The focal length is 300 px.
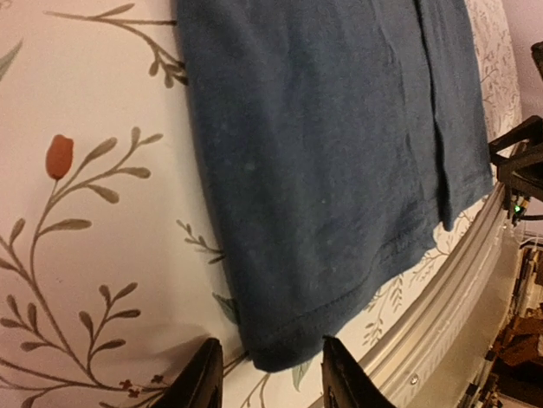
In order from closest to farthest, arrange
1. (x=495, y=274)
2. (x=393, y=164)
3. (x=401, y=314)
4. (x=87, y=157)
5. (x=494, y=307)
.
(x=87, y=157) < (x=393, y=164) < (x=401, y=314) < (x=495, y=274) < (x=494, y=307)

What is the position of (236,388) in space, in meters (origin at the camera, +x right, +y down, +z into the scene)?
(-0.014, 0.075, 0.103)

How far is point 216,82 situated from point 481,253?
33.3 cm

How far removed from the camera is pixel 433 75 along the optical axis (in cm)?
15.8

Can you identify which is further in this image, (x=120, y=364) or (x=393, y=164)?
(x=393, y=164)

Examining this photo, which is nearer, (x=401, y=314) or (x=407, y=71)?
(x=407, y=71)

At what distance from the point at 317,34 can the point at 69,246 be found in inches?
4.38

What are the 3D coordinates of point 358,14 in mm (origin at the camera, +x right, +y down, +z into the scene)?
(41, -89, 115)

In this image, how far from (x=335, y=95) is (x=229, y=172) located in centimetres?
5.5

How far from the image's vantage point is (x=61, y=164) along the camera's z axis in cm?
6.2

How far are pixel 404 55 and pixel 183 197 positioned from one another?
0.462ft

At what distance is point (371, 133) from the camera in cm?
12.2

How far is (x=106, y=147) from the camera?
68 mm

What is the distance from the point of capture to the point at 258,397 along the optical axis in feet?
0.363

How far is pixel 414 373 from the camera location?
0.684 feet

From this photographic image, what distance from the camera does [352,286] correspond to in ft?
0.395

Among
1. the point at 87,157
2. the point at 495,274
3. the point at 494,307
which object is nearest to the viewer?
the point at 87,157

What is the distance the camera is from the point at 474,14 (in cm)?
22.6

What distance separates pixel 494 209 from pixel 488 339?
1.314 feet

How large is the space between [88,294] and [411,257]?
0.152 metres

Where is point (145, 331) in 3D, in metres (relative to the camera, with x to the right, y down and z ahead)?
(-0.039, 0.039, 0.080)

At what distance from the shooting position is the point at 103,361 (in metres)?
0.072
